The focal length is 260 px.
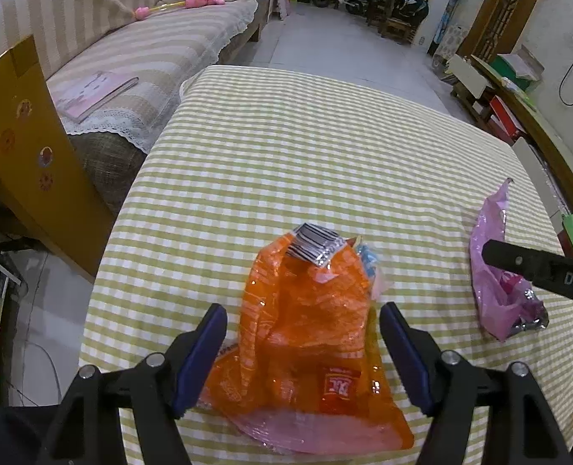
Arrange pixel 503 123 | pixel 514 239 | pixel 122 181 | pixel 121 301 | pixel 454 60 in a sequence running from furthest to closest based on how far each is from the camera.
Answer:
pixel 454 60
pixel 503 123
pixel 122 181
pixel 514 239
pixel 121 301

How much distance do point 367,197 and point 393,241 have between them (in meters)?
0.042

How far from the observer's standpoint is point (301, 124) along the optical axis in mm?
236

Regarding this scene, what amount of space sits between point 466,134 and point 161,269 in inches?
16.20

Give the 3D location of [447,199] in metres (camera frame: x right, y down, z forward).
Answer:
(0.153, -0.033, 0.213)

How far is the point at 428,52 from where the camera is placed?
212.1 centimetres

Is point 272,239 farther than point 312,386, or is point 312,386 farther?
point 272,239

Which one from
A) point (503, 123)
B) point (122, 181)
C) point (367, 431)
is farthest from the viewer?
point (503, 123)

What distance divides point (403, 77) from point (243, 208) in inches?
75.14

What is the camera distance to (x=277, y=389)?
10.0 centimetres

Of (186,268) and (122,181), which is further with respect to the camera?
(122,181)

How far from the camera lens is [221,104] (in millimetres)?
243

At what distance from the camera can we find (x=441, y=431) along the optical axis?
39 mm

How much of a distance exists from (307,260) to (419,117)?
0.291 metres

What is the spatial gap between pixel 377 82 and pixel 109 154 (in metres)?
1.523

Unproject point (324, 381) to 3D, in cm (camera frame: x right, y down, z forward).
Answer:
(1.6, 6.5, 9.9)

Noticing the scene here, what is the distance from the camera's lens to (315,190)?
0.193 m

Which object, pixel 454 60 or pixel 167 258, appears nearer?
pixel 167 258

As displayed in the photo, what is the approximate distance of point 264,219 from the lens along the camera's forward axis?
0.573 ft

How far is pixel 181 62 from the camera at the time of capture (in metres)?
0.451

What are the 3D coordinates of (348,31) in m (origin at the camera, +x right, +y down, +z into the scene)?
(0.590, -2.091, 2.025)

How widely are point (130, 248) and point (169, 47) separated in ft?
1.984

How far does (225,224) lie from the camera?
0.555ft
